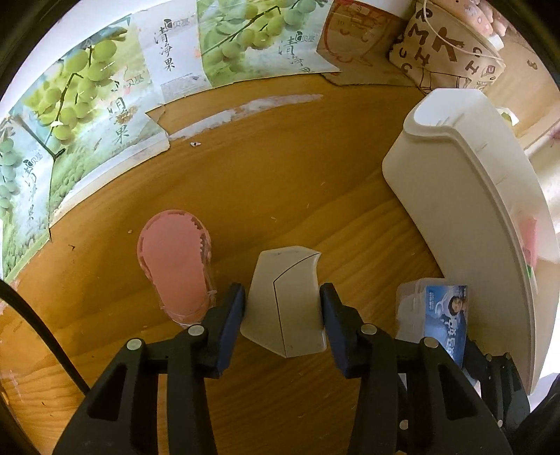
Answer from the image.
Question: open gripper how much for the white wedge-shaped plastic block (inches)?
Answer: 1.5

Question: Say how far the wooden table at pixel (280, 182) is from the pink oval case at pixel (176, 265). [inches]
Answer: 3.5

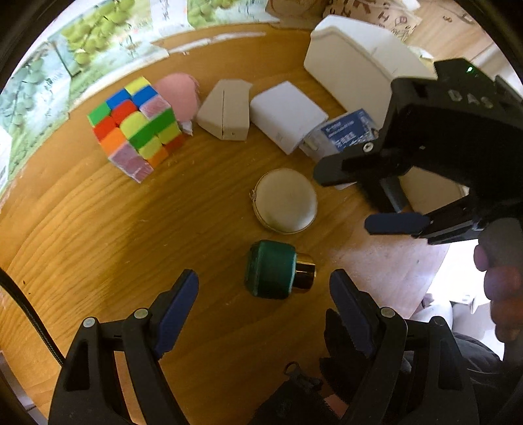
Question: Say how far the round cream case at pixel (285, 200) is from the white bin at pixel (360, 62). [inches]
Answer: 6.5

